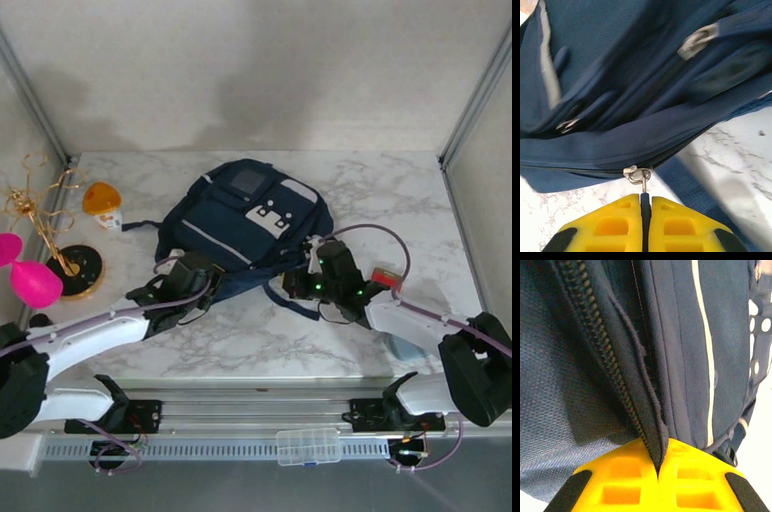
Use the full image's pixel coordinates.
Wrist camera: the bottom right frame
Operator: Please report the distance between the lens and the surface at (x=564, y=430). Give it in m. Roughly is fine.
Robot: 0.08 metres from the camera.
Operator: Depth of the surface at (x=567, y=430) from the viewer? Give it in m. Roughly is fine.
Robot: That's 0.08 metres.
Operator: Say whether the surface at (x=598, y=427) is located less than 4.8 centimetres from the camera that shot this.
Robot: no
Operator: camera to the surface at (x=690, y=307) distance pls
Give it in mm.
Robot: Depth: 124 millimetres.
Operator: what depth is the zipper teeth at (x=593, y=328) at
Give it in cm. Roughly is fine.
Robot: Its depth is about 7 centimetres.
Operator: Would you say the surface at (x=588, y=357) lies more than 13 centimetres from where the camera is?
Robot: no
